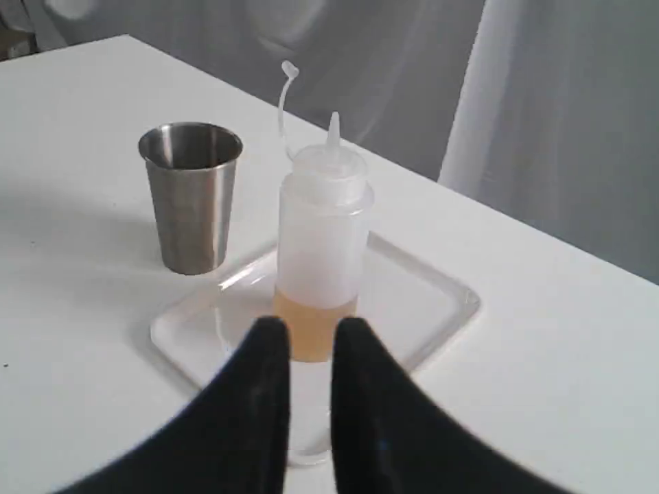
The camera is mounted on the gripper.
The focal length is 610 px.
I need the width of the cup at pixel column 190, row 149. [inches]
2.8 in

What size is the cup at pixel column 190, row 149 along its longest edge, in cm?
13.7 cm

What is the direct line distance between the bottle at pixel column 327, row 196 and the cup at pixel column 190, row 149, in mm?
194 mm

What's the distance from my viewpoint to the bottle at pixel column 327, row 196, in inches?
16.8 in

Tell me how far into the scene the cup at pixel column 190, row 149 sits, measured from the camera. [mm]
569 mm

